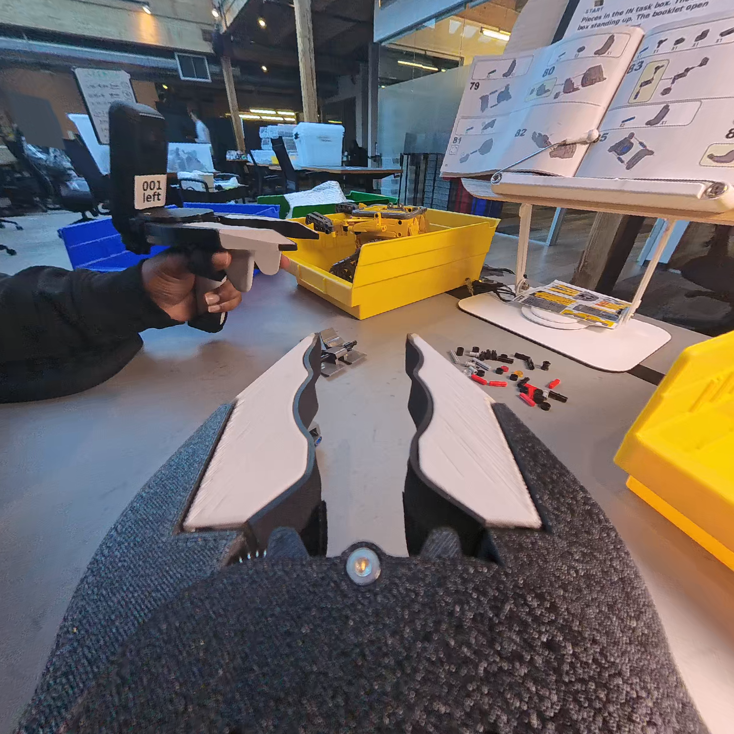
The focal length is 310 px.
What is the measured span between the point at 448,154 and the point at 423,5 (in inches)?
231.55

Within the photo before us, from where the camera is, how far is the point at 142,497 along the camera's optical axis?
6.6 cm

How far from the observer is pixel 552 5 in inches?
13.52

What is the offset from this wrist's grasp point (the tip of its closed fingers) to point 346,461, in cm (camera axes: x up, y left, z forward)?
(-8.5, 1.5, 7.5)

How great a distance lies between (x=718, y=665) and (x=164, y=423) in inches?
14.17

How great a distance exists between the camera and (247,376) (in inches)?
12.41

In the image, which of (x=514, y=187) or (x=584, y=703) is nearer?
(x=584, y=703)

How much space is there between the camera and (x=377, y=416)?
26.8cm

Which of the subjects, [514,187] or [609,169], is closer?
[609,169]

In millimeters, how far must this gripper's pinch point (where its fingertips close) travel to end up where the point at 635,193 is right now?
303

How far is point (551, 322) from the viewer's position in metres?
0.40

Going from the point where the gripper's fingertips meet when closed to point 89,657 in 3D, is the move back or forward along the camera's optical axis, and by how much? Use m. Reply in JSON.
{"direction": "back", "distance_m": 0.108}

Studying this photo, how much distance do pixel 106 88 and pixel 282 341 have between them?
222.0 centimetres

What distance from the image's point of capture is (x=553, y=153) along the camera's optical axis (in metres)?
0.32

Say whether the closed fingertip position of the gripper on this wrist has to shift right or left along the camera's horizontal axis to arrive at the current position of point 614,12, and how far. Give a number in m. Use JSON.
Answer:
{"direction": "right", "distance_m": 0.243}

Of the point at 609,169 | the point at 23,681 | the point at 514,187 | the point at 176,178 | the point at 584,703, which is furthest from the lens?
the point at 176,178

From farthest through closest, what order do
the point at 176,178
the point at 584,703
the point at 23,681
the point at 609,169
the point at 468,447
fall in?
1. the point at 176,178
2. the point at 609,169
3. the point at 23,681
4. the point at 468,447
5. the point at 584,703

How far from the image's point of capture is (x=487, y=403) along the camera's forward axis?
0.09 metres

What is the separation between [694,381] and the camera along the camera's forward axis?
17.4 centimetres

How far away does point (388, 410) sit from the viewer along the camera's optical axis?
273 millimetres

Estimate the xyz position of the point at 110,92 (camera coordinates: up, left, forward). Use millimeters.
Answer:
(1416, 1323, 1590)

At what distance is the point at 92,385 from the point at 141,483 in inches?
6.07

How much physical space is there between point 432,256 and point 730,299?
1817 mm

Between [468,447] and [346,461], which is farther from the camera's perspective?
[346,461]

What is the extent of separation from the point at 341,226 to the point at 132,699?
19.55 inches

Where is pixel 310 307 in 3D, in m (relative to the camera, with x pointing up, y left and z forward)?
(0.089, 0.085, 0.461)

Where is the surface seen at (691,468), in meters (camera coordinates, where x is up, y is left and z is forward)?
(-0.053, -0.169, 0.160)
